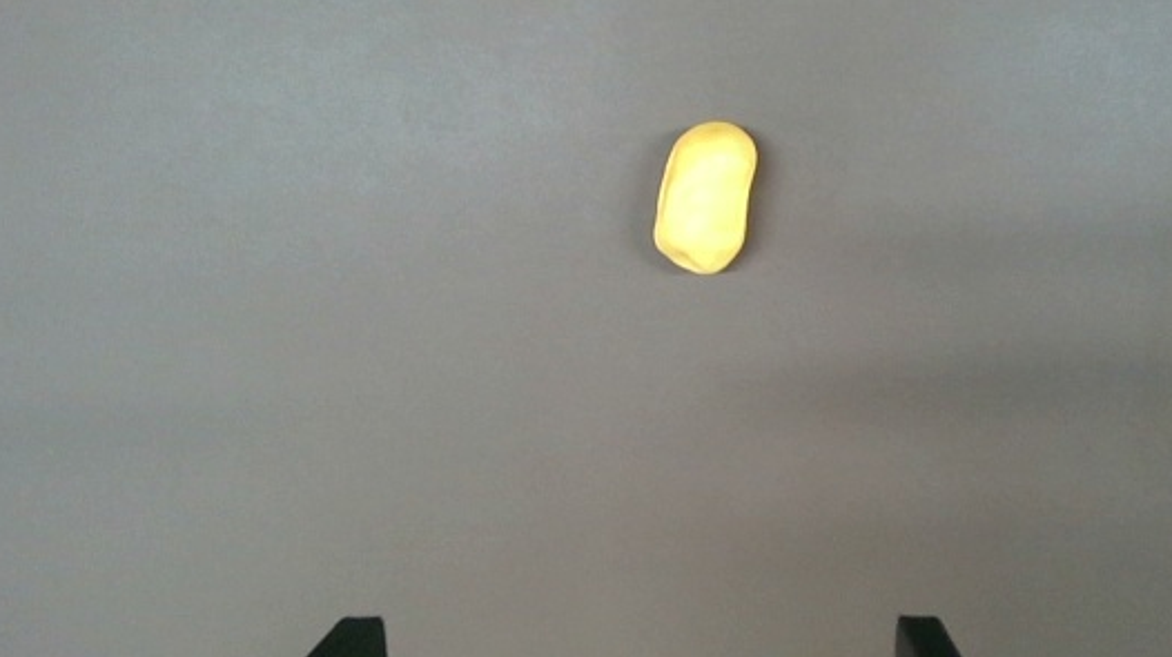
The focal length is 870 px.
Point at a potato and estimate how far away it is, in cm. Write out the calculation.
Location: (709, 197)
Edges: (693, 273), (717, 122)
Apparent size = sqrt((717 - 693)**2 + (273 - 122)**2) = 153 px
Real size ~ 9.5 cm
Distance = focal length * real size / apparent size = 870 * 9.5 / 153 = 54.0 cm
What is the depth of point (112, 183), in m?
0.569
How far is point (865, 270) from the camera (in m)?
0.574
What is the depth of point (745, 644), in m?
0.628
